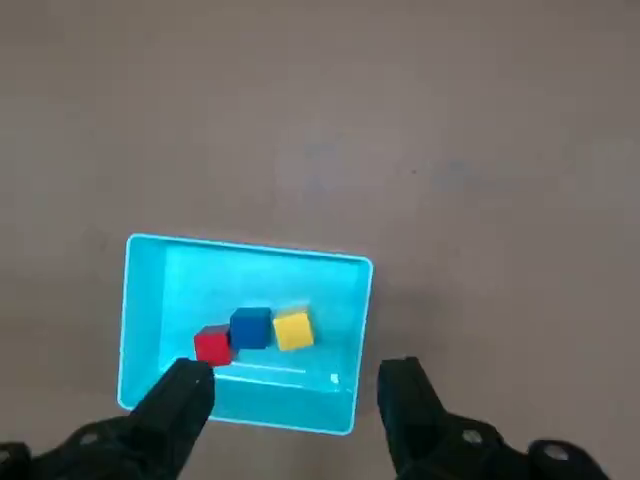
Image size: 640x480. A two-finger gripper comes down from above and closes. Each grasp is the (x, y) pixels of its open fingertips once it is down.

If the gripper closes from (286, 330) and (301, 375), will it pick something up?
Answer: No

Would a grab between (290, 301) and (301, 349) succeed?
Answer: Yes

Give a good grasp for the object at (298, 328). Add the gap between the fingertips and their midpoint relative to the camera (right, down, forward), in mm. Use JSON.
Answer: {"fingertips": [[273, 335], [316, 316]], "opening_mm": 70, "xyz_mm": [-41, 122, 575]}

